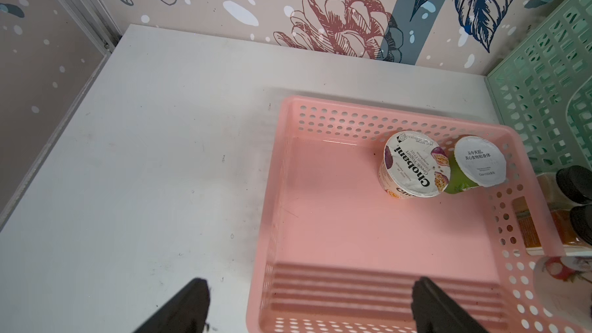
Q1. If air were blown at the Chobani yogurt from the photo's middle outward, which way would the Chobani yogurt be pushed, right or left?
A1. right

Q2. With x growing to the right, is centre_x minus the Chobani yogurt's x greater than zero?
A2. no

